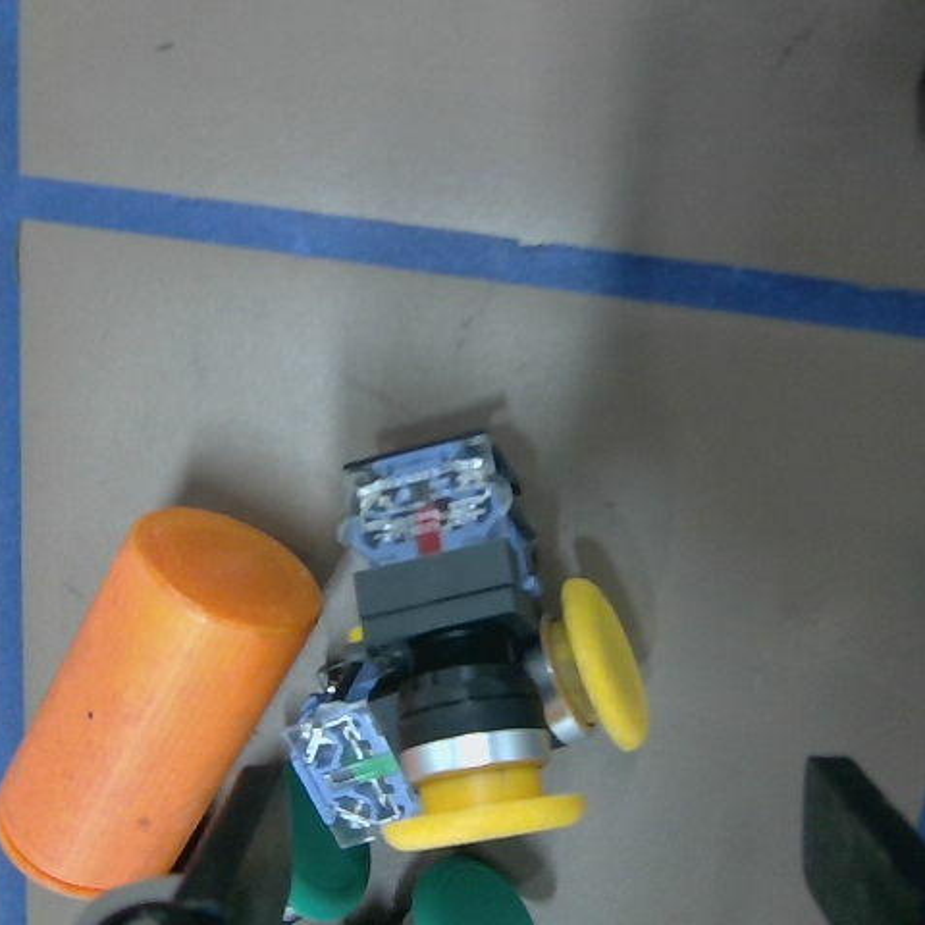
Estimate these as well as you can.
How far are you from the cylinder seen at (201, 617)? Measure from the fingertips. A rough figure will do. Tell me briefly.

About 76 mm from the cylinder seen at (201, 617).

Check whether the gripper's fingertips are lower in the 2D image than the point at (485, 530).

Yes.

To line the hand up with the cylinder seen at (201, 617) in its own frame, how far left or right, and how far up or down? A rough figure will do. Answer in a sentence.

The gripper should go 68 mm to the left and 24 mm up.

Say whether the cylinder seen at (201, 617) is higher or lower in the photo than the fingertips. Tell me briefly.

In the photo, the cylinder seen at (201, 617) appears higher than the fingertips.

